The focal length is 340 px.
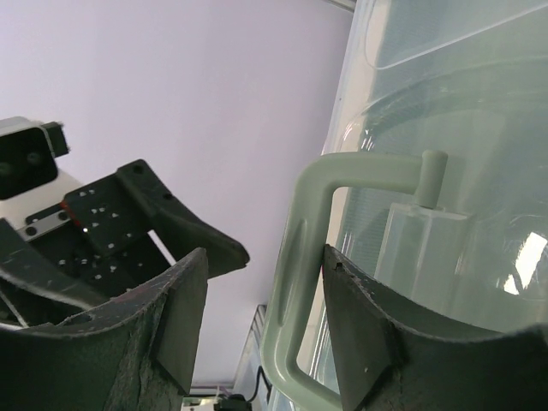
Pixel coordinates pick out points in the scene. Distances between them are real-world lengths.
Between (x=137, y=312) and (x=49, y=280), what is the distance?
0.122 metres

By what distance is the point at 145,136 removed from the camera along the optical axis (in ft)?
2.158

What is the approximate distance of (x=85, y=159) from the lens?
646 mm

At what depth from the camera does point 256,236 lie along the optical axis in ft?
2.662

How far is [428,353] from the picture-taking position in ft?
0.171

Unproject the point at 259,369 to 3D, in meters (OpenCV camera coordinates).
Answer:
(-0.034, 0.386, 0.800)

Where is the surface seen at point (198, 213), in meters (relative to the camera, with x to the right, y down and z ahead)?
(-0.169, 0.012, 0.750)

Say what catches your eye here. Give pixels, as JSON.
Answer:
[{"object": "pale green handle", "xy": [302, 248]}]

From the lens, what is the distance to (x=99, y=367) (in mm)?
54

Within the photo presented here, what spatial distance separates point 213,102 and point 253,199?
230 millimetres

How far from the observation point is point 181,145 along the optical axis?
68.2cm

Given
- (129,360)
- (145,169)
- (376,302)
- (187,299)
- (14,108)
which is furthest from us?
(14,108)

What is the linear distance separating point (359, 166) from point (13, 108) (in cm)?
68.6

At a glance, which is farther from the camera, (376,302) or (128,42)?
(128,42)

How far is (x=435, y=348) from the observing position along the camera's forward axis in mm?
50

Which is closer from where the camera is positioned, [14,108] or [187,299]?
[187,299]

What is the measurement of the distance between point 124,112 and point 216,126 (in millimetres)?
174

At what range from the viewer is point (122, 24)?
57.3cm
